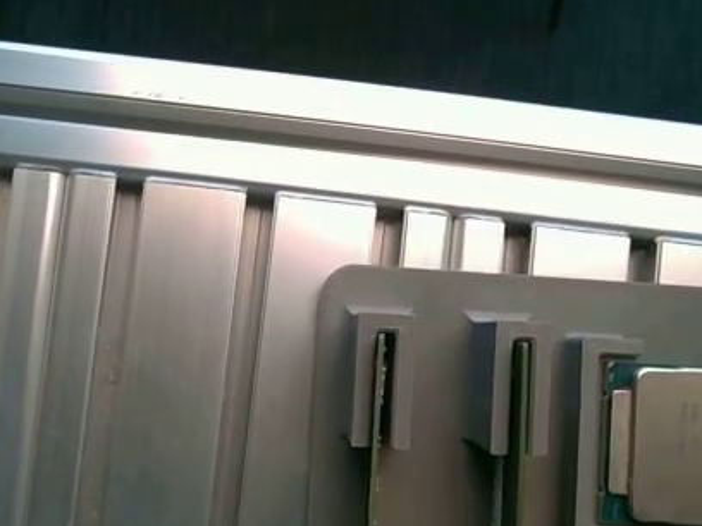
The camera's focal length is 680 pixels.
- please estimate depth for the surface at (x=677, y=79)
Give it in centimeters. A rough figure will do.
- approximately 114 centimeters
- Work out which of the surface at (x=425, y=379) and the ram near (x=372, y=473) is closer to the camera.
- the ram near (x=372, y=473)
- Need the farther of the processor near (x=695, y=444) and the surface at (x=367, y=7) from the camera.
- the surface at (x=367, y=7)
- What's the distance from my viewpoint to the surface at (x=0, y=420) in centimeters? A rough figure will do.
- approximately 19 centimeters
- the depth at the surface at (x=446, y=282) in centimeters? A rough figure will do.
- approximately 20 centimeters
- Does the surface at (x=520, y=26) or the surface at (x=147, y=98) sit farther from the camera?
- the surface at (x=520, y=26)
